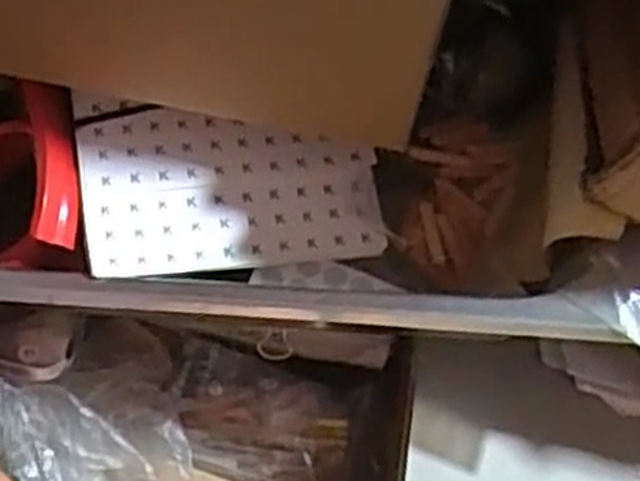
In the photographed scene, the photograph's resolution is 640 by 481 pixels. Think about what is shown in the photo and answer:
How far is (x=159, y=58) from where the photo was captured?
0.376 meters

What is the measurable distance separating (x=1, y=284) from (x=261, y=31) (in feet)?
0.477

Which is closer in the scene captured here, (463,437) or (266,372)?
(463,437)

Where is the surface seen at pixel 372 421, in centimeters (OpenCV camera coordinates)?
(2.6, 9.1, 49.4)

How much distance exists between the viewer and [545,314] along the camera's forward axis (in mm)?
367

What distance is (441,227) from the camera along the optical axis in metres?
0.432

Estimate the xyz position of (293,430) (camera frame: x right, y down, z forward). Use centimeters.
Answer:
(-1.3, 9.4, 48.0)

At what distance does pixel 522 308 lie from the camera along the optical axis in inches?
14.50

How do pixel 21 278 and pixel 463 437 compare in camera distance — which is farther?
pixel 463 437

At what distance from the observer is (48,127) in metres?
0.391

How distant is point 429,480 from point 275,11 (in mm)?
207

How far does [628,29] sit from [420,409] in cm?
18.7

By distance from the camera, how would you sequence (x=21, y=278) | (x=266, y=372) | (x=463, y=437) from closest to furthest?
(x=21, y=278) → (x=463, y=437) → (x=266, y=372)

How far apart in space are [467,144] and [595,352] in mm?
114

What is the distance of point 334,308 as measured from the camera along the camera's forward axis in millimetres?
372

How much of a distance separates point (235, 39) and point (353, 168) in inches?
3.20

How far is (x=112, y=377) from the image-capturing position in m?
0.474

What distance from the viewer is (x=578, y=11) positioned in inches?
16.98

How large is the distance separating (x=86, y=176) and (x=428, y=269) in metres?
0.151

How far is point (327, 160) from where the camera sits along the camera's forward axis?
41.8 cm

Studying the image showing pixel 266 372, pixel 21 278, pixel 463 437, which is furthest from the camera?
pixel 266 372

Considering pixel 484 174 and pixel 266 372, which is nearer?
pixel 484 174

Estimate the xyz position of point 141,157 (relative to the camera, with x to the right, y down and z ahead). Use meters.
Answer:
(-0.076, -0.035, 0.401)
